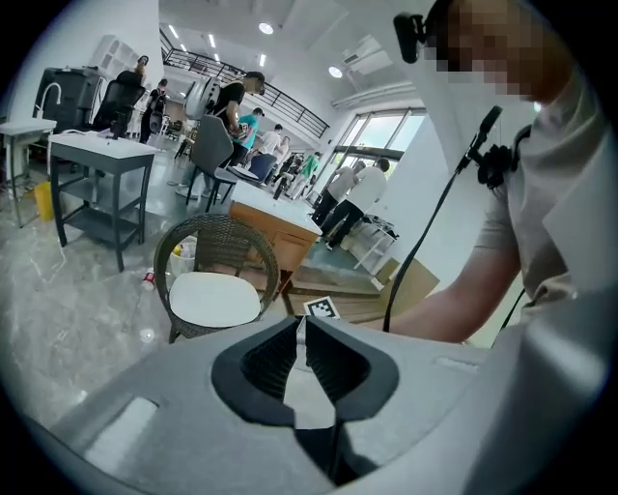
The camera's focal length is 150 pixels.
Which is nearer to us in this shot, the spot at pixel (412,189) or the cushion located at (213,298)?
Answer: Pretty sure it's the cushion located at (213,298).
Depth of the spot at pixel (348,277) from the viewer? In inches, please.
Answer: Depth: 81.0 inches.
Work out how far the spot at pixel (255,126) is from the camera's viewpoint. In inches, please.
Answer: It's roughly 95.3 inches from the lens.
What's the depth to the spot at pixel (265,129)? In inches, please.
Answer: It's 184.7 inches away.
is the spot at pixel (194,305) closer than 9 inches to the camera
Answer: no
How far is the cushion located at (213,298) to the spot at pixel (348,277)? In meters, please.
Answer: It comes to 1.818 meters.
